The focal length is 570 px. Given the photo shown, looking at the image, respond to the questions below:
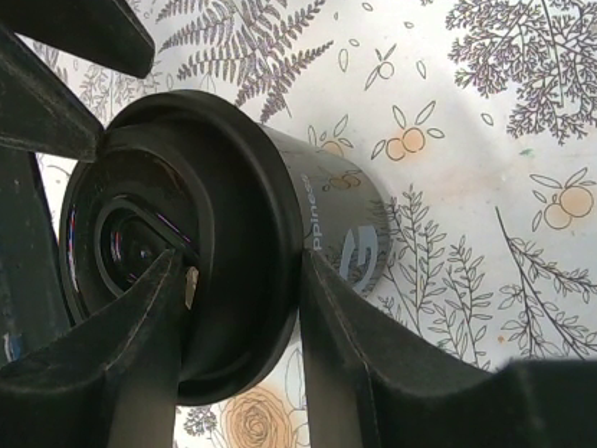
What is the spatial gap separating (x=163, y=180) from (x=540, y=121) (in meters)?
0.132

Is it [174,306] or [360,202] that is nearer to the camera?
[174,306]

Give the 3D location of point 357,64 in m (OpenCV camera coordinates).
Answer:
(0.025, -0.067, 0.237)

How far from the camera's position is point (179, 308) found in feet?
0.329

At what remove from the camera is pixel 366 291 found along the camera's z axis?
0.226 meters

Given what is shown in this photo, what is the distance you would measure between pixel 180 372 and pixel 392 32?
0.185 meters

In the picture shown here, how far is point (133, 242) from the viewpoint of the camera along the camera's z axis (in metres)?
0.158

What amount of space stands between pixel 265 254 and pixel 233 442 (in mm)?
163

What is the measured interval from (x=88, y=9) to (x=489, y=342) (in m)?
0.175

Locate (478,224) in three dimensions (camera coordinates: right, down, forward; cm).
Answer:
(6.5, 0.0, 21.1)

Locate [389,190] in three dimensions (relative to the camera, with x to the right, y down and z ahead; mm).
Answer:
(36, -13, 229)

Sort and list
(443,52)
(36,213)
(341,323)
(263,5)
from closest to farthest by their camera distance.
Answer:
1. (341,323)
2. (443,52)
3. (263,5)
4. (36,213)

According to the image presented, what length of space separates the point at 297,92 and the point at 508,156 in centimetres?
9.6

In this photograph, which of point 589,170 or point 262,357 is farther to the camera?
point 589,170

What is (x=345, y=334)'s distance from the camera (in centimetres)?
9.2

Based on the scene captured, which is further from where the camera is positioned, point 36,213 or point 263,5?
point 36,213

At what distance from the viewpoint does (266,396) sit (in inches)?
10.26

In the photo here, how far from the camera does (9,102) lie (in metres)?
0.137

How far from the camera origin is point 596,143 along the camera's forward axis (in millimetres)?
190

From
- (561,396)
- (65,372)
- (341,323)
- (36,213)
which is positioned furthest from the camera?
(36,213)

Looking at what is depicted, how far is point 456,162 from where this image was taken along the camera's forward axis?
21.5cm

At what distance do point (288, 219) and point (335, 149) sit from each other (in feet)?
0.359

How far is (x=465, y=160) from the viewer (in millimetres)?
213
